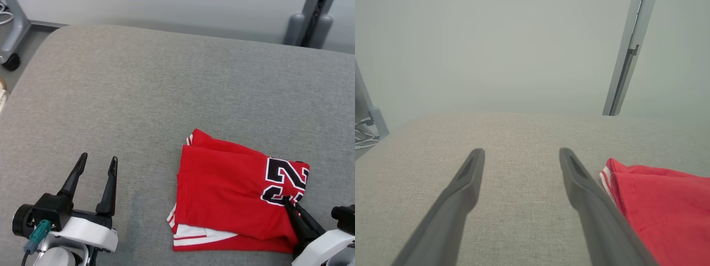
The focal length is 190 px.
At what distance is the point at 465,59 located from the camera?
2.191ft

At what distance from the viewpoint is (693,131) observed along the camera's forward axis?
1.307ft

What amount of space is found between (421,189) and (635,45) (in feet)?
2.45

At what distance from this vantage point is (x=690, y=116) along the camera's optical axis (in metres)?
0.76

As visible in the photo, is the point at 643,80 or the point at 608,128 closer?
the point at 608,128

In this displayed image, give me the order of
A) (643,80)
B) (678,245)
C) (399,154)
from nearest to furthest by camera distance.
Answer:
(678,245)
(399,154)
(643,80)

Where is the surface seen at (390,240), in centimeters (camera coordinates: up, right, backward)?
(-11.0, -14.5, -17.7)

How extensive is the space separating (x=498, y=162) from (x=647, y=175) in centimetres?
19.1

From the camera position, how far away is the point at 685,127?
16.32 inches

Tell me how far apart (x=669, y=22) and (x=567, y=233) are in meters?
0.74

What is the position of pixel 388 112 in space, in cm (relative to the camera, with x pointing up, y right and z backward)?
(8.8, -61.8, -77.4)

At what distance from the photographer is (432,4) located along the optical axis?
1.908 ft

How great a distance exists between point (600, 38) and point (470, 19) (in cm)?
43.1

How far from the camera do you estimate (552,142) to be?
332 mm

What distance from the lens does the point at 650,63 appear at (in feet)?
2.22

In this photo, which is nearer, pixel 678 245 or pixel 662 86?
pixel 678 245

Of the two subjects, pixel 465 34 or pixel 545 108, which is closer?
pixel 465 34

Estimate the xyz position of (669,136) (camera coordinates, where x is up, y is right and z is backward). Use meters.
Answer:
(-0.006, 0.271, -0.374)

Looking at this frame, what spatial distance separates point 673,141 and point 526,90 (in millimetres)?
498

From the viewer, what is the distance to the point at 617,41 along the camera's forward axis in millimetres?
641

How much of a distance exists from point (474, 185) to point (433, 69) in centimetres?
74.2

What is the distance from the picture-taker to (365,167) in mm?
276

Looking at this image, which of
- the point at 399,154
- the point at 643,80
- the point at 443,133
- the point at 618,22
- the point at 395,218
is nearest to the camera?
the point at 395,218
